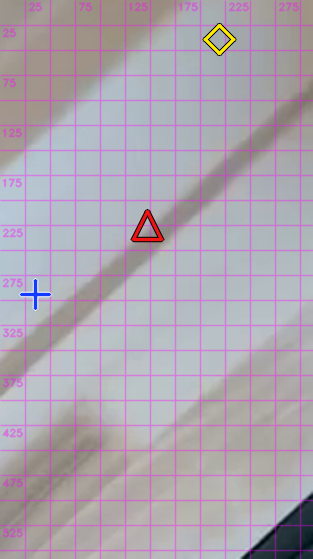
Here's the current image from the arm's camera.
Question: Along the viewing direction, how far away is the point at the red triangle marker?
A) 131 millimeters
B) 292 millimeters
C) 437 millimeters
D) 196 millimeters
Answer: D

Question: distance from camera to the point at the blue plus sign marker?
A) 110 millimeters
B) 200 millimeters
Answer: B

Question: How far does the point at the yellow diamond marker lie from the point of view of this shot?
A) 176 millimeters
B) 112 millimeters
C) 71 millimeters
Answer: A

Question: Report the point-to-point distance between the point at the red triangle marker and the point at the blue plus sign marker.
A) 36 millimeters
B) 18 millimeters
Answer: A

